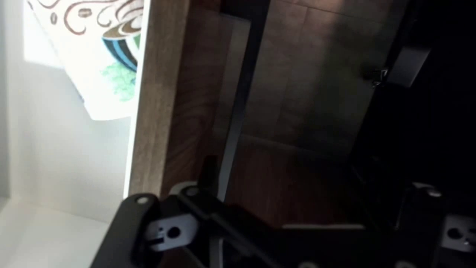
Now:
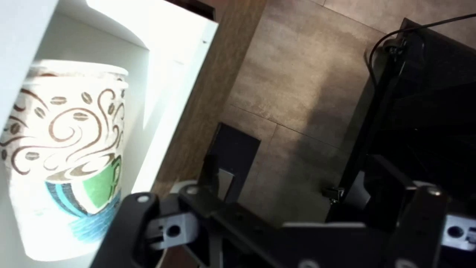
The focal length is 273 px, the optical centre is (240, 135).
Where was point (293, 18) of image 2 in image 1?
out of view
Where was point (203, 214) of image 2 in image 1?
on the gripper
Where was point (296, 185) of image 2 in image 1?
[334, 74]
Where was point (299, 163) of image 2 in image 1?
[336, 48]
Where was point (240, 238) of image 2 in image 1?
on the gripper
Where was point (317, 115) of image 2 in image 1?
out of view
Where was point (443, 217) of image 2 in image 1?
on the gripper
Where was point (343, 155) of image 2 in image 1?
[389, 31]
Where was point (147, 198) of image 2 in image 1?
on the gripper
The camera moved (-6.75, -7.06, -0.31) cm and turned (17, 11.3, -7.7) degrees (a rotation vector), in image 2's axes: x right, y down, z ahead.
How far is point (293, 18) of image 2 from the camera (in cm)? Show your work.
Match in image 1: out of view, so can't triangulate
Depth by eye ≈ 99.1 cm
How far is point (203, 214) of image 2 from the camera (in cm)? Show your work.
Match in image 1: it moves with the camera, so can't triangulate
Depth by eye ≈ 9.7 cm
